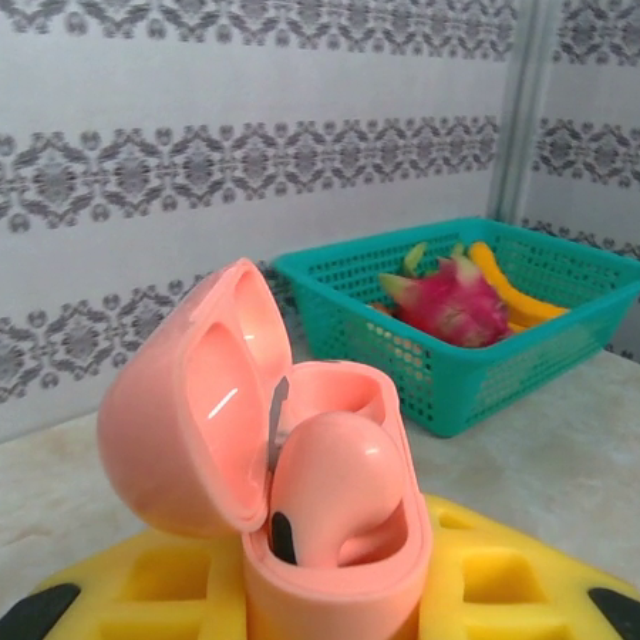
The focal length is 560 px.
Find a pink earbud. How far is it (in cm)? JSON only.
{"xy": [339, 475], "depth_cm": 6.0}
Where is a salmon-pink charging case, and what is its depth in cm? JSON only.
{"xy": [187, 418], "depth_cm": 5.2}
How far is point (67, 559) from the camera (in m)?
0.350
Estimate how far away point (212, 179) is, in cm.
49.9
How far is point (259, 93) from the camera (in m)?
0.499
